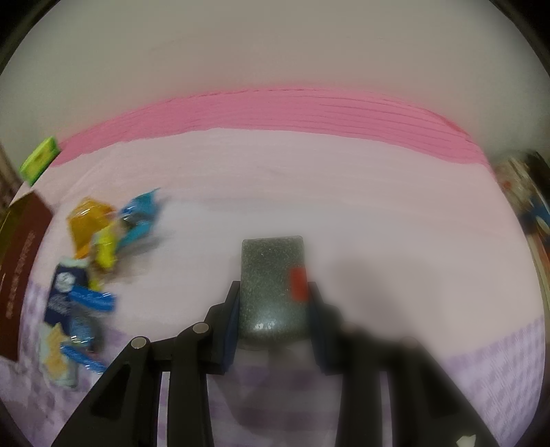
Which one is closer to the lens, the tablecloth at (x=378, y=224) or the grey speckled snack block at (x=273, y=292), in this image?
grey speckled snack block
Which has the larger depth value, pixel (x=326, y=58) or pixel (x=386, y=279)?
pixel (x=326, y=58)
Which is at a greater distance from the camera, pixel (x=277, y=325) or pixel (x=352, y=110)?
pixel (x=352, y=110)
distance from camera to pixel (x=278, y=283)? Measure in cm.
11.1
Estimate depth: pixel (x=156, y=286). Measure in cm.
13.4
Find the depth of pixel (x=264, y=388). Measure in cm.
9.7
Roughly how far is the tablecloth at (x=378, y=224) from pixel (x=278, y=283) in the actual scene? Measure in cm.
9.9
